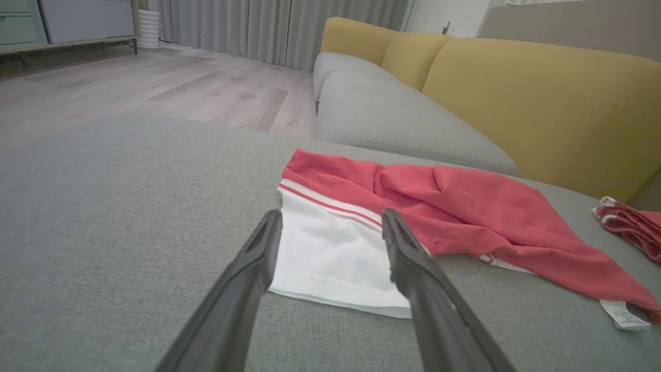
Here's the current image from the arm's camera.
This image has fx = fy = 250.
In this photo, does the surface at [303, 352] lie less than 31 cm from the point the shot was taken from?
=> Yes
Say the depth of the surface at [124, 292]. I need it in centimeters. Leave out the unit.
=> 15.8
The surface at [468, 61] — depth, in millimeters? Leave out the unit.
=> 1141
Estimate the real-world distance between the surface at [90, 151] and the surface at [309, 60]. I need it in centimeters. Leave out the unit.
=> 356.3
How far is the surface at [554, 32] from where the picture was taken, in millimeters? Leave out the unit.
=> 1051
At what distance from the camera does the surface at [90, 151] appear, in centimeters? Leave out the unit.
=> 28.1
